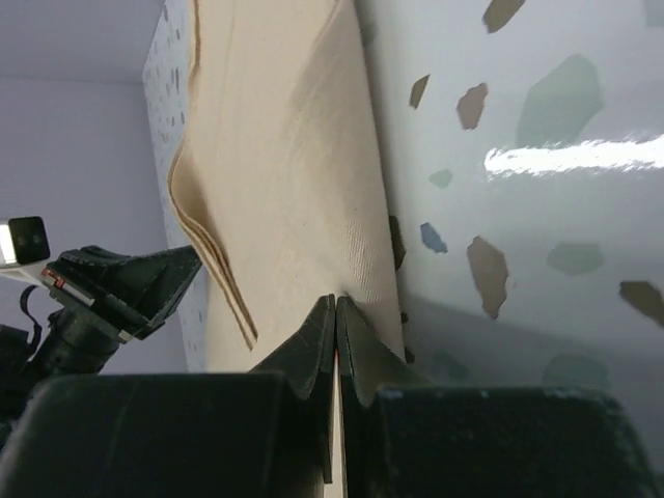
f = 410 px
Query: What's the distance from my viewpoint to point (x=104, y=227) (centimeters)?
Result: I'd estimate 71.4 cm.
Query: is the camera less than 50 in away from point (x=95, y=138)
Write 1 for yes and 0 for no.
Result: 1
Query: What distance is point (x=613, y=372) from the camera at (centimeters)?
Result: Somewhere near 8.0 cm.
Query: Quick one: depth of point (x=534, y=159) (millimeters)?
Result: Point (x=534, y=159) sits about 88 mm away.
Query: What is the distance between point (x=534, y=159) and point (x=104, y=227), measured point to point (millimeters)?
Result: 777 mm or so.
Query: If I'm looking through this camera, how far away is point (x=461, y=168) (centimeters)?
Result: About 10.6 cm.
